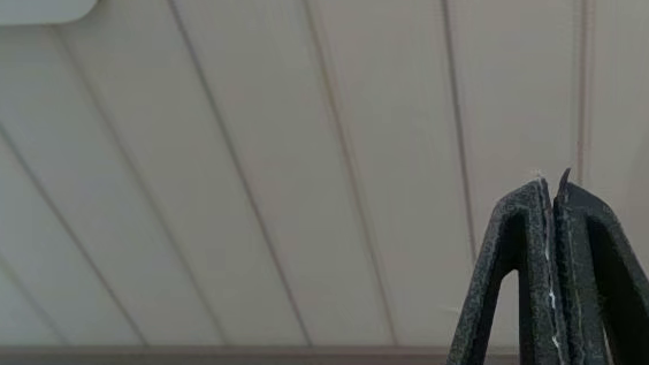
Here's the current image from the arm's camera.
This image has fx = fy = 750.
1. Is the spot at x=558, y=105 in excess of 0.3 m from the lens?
yes
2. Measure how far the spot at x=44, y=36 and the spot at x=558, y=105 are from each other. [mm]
about 491 mm
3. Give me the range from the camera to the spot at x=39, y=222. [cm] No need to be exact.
about 98 cm
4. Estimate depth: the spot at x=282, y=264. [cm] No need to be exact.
about 95 cm
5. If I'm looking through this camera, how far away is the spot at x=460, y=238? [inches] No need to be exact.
about 34 in
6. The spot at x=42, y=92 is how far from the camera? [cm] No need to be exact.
about 83 cm
